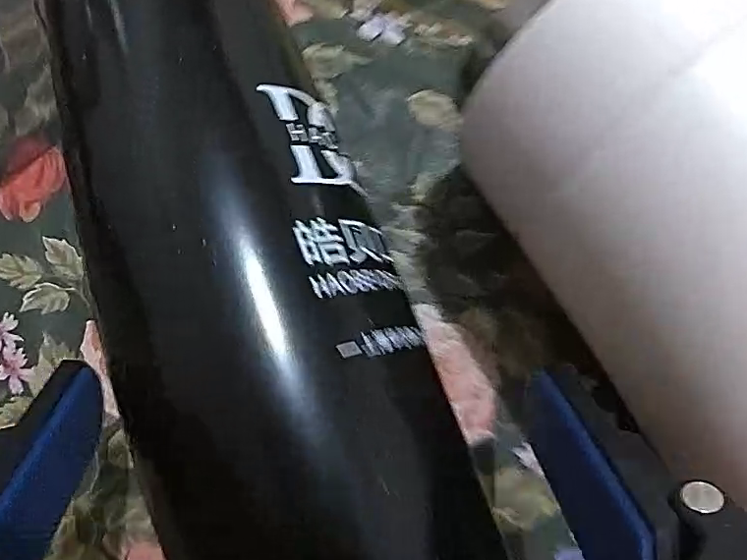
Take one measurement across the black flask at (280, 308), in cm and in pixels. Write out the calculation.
Actual size ~ 5.6 cm
Edges: (110, 373), (394, 266)
Size in the image = sqrt((394 - 110)**2 + (373 - 266)**2) = 303 px
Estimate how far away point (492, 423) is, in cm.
14.0
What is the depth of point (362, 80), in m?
0.18
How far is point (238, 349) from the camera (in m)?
0.09
